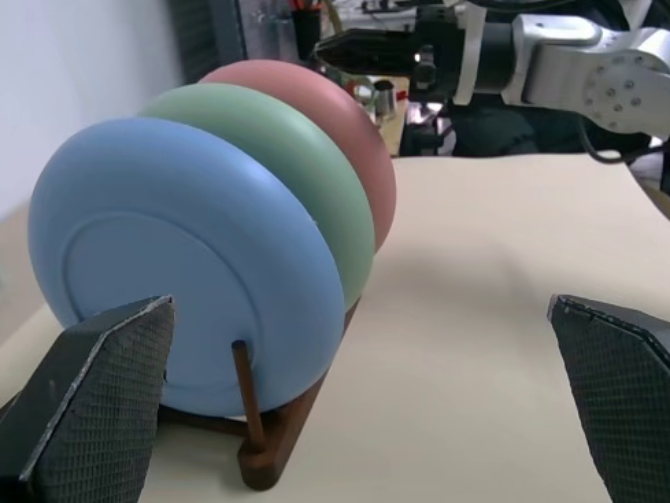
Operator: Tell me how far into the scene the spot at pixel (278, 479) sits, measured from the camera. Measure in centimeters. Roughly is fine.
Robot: The spot at pixel (278, 479) sits about 30 cm away.
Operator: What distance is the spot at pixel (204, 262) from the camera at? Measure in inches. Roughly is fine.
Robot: The spot at pixel (204, 262) sits about 10 in away.
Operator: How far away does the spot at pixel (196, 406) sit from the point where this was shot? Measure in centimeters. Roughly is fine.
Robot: 33 cm from the camera.
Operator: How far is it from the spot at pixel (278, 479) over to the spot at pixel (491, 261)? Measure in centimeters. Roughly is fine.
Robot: Around 30 cm.
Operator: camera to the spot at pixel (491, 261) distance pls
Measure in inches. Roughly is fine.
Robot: 20 in, roughly.
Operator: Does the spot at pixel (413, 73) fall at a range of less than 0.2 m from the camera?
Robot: No
